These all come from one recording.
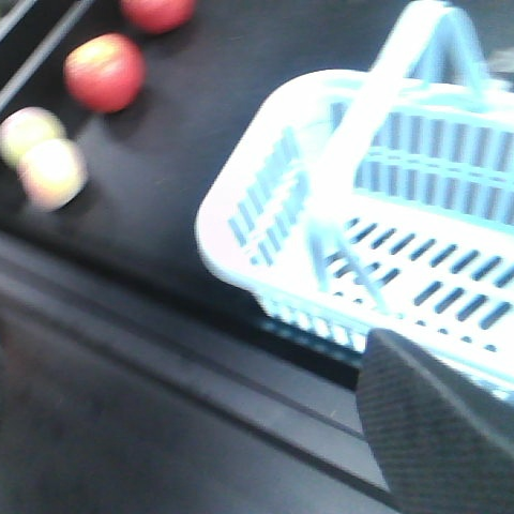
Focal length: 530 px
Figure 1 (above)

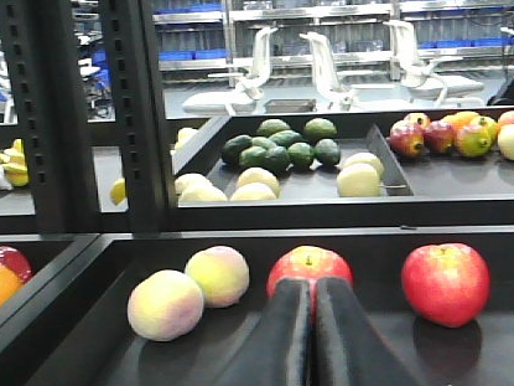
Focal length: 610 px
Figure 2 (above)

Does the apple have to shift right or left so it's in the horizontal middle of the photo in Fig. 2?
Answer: Left.
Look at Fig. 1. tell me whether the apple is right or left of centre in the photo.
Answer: Left.
